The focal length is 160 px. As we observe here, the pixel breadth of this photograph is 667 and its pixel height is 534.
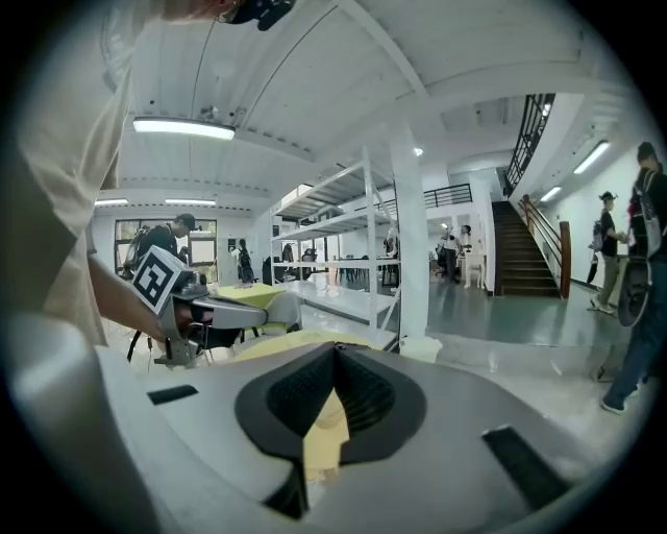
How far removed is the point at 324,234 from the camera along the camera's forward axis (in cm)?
234.8

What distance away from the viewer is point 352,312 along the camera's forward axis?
1325 mm

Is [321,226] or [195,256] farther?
[195,256]

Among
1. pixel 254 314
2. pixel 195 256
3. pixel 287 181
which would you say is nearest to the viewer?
pixel 254 314

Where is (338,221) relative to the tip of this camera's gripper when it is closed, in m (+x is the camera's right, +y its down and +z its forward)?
(0.051, -0.427, 1.325)

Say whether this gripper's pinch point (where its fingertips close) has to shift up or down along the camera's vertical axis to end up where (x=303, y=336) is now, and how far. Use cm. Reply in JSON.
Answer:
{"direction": "down", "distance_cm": 25.9}

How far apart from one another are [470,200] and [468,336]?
6.478 m

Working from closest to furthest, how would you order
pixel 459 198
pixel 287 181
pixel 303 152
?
pixel 303 152
pixel 287 181
pixel 459 198

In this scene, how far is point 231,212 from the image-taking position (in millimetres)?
4602

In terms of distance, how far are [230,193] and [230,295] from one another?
10.159ft

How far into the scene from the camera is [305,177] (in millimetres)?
2838

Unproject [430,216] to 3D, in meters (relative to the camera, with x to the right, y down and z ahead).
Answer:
(4.210, -1.960, 6.008)

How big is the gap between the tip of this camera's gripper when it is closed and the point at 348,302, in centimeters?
148.1

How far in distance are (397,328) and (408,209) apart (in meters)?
1.329

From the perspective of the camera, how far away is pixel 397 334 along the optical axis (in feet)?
5.272

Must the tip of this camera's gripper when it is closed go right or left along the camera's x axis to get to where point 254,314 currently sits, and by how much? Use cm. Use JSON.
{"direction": "left", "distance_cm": 10.2}

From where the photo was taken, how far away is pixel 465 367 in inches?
41.74

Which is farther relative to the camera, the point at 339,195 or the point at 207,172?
the point at 207,172

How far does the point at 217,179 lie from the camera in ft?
9.040

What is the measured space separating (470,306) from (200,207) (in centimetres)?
699.5

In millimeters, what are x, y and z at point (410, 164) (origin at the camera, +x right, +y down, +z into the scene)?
(778, -991, 1351)

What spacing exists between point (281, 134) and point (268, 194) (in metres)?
2.188

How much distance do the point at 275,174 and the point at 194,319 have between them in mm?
3568

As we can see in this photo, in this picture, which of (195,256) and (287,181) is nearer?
(287,181)

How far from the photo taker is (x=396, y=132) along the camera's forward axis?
137.0cm

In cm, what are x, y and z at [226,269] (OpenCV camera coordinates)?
(-341.2, 25.1, 445.2)

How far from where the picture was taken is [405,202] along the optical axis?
1.404m
